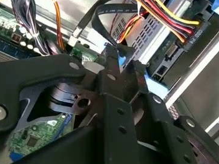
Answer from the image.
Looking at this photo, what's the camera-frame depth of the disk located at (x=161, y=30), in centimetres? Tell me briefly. Maybe 18.4 cm.
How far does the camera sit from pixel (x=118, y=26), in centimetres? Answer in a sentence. It's roughly 27.6 cm from the lens.
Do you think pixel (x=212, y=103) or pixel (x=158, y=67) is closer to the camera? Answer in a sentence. The closer one is pixel (x=158, y=67).
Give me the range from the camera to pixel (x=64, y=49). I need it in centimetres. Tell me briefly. Around 26.8 cm.
